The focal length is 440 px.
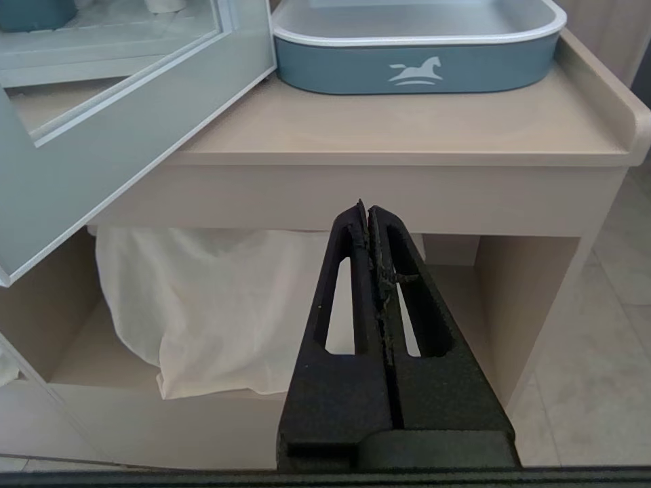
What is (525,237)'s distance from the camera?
2.082 ft

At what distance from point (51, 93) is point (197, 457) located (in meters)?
0.780

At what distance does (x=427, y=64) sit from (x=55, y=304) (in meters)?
0.769

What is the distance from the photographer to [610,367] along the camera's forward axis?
1177 mm

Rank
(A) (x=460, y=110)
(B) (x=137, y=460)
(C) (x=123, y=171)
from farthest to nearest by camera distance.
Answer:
(B) (x=137, y=460)
(A) (x=460, y=110)
(C) (x=123, y=171)

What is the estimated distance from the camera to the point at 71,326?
863 millimetres

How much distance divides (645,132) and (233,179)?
0.372 metres

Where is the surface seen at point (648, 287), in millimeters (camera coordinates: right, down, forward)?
(1000, 133, 1342)

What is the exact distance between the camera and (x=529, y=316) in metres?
0.609

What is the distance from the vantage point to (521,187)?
41.5cm

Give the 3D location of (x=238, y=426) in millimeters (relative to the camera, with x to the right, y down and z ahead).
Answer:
(-166, 347, 838)

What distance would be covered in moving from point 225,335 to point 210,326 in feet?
0.094

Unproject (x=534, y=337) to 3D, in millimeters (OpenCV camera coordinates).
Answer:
(282, 126, 589)

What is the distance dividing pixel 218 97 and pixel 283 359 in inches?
17.89

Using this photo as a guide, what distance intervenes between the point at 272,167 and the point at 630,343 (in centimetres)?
125.9

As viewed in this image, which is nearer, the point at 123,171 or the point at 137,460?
the point at 123,171

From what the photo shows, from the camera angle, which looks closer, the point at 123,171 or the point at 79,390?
the point at 123,171

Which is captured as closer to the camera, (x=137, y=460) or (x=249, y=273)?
(x=249, y=273)

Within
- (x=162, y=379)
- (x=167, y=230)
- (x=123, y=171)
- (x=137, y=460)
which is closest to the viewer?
(x=123, y=171)

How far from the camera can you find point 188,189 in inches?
17.90

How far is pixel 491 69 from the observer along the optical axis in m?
0.460

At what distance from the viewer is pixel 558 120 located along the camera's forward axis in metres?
0.424

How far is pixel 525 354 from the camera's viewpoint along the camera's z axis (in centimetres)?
62.4
